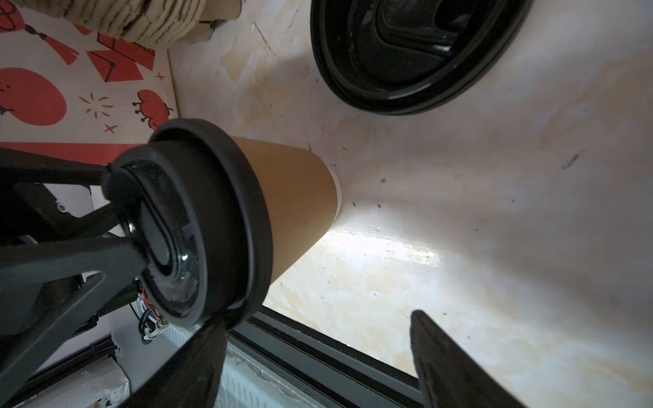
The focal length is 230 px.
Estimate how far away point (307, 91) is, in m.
0.165
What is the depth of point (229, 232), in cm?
8.0
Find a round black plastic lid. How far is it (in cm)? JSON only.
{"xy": [402, 54], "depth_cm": 11.3}
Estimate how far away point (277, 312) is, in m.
0.227
